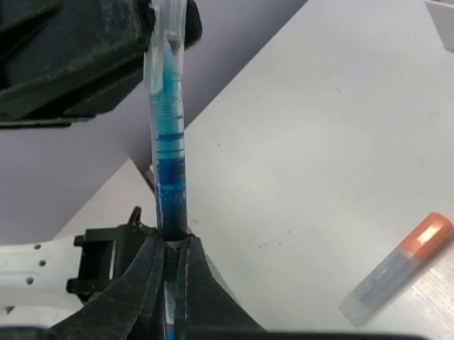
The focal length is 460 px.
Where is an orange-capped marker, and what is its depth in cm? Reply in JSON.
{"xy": [431, 236], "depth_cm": 37.8}
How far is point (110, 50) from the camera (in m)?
0.129
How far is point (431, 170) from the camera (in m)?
0.423
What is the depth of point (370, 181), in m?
0.457
